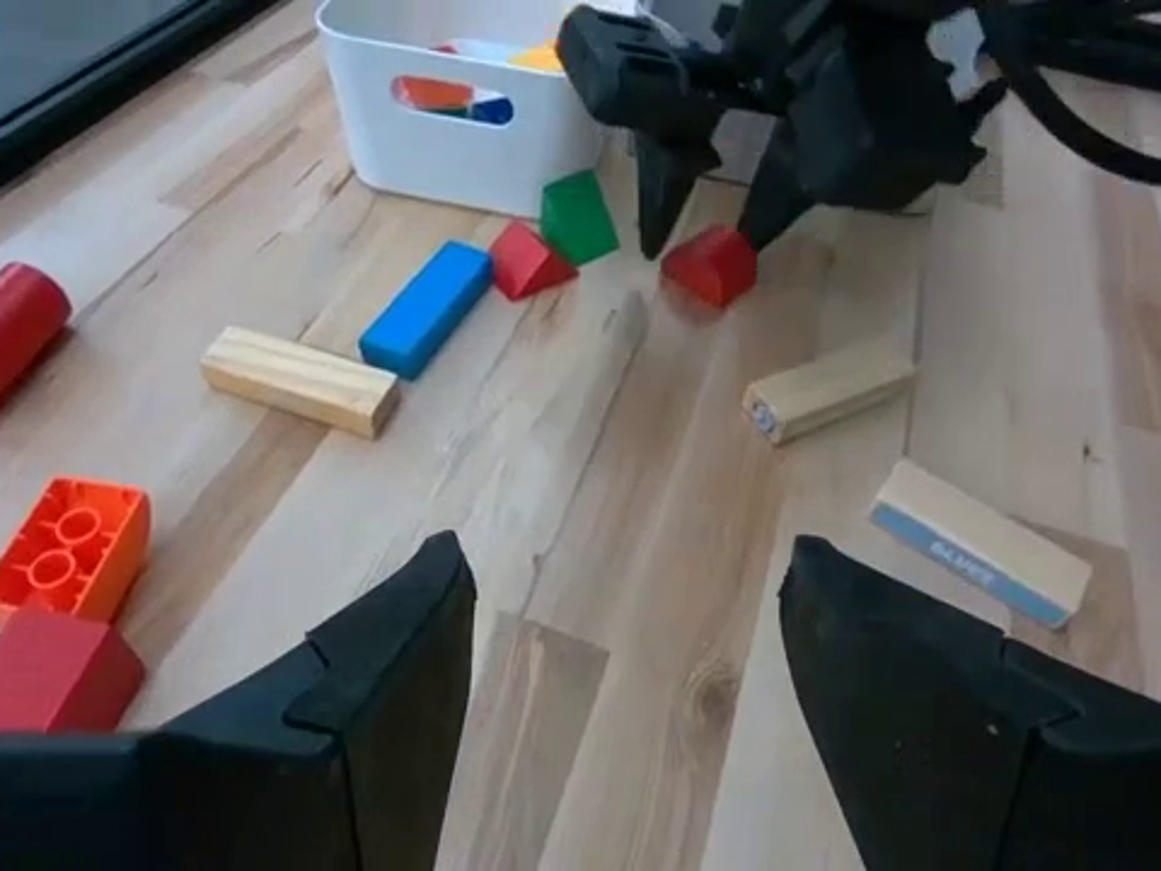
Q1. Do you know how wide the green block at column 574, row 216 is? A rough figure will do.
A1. Approximately 3 centimetres.

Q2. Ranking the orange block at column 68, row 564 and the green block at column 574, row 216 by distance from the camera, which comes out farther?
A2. The green block.

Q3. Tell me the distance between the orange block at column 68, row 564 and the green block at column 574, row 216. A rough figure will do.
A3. Approximately 26 centimetres.

